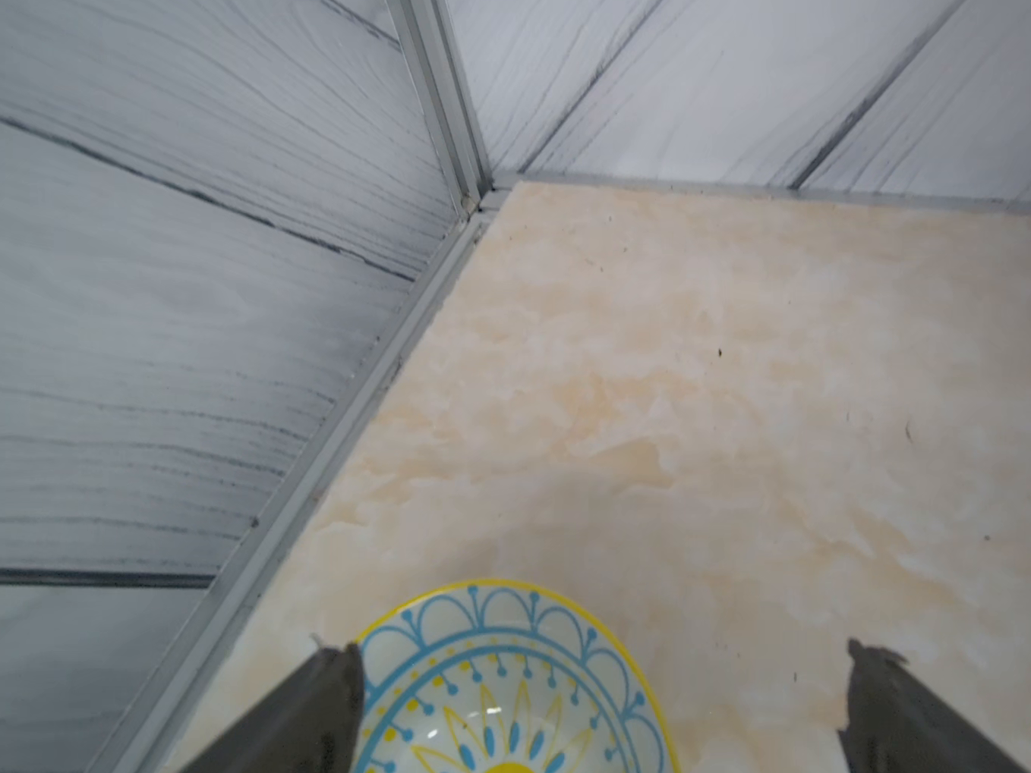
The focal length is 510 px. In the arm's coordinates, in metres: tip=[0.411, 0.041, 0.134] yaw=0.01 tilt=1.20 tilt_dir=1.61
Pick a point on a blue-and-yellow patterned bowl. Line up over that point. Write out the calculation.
Blue-and-yellow patterned bowl: at (511, 702)
Where the gripper would land: (604, 740)
Gap right in the image ≈ -0.032 m
Gap up in the image ≈ 0.013 m
Image right, in the arm's axes = (cos(yaw), sin(yaw)) = (cos(0.01), sin(0.01)) = (1.000, 0.010)
Image up, in the arm's axes = (-sin(yaw), cos(yaw)) = (-0.010, 1.000)
Move = gap right × image right + gap up × image up = -0.032 × (1.000, 0.010) + 0.013 × (-0.010, 1.000) = (-0.032, 0.013) m
Goal = tip + move = (0.411, 0.041) + (-0.032, 0.013) = (0.379, 0.054) m
Length of the move = √((-0.032)² + 0.013²) = 0.035 m
Lined up before the move (within 0.02 m)? 0.035 ≥ 0.02, so no
